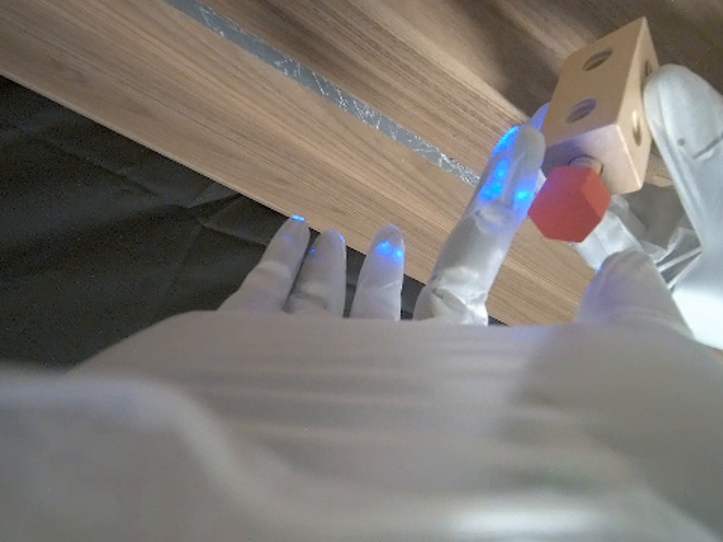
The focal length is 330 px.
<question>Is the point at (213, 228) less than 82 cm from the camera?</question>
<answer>Yes</answer>
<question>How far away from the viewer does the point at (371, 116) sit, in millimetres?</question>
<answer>298 mm</answer>
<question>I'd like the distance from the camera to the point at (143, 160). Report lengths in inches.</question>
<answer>18.5 in</answer>
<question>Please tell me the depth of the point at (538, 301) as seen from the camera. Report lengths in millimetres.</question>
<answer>507 mm</answer>
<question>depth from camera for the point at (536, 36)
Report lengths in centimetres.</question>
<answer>20.0 cm</answer>
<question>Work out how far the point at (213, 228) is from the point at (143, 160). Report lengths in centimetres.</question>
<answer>11.4 cm</answer>
